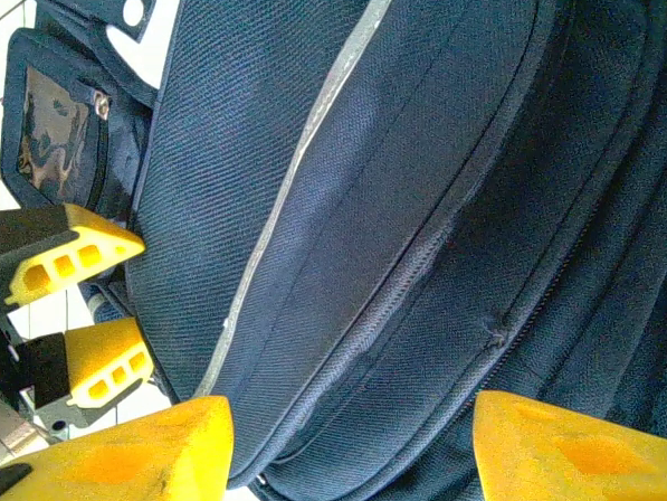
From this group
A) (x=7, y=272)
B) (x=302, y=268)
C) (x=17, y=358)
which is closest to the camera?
(x=302, y=268)

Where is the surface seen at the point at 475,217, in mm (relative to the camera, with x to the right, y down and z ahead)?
(42, -10, 131)

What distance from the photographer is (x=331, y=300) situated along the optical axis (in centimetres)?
14.1

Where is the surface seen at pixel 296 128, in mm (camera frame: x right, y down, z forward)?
(-14, -45, 164)

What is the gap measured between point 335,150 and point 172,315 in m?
0.131

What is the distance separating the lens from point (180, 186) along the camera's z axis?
20.4 centimetres

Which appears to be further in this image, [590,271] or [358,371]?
[358,371]

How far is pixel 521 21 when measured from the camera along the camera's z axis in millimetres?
108

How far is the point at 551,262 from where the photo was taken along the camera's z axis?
12.6 centimetres

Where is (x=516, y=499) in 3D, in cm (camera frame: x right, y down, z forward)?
(3.0, 4.0, 7.0)

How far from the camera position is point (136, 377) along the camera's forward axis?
244mm

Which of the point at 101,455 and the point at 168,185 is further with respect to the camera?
the point at 168,185

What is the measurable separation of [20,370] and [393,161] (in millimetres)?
221

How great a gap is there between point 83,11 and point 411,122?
21.6 cm

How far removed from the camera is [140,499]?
0.185 ft

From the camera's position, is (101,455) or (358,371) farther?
(358,371)

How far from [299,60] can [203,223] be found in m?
0.081

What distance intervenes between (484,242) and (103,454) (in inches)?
4.32

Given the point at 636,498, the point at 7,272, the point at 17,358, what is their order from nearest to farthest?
the point at 636,498 → the point at 7,272 → the point at 17,358

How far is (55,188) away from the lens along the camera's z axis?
0.294 metres

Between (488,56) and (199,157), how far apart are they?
5.05 inches

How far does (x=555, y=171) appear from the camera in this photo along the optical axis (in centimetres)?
12.6

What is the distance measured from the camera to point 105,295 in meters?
0.266
